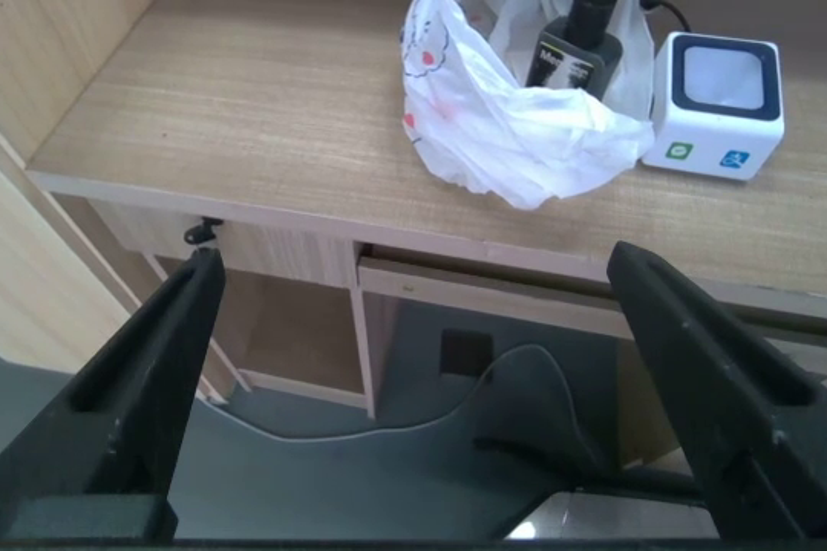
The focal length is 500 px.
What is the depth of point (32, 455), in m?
0.07
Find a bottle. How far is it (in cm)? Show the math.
Pixel: (576, 52)
Edges: (541, 38), (622, 52)
Size in pixels = sqrt((622 - 541)^2 + (52 - 38)^2) = 82 px
Physical size: about 6.5 cm
Depth = focal length * physical size / size in pixels = 500 * 6.5 / 82 = 39.6 cm
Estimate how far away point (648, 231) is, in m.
0.43
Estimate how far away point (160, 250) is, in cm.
59.0
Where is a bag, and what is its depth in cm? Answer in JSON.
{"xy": [532, 144], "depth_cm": 33.9}
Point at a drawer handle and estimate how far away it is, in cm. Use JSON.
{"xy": [199, 234], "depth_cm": 49.4}
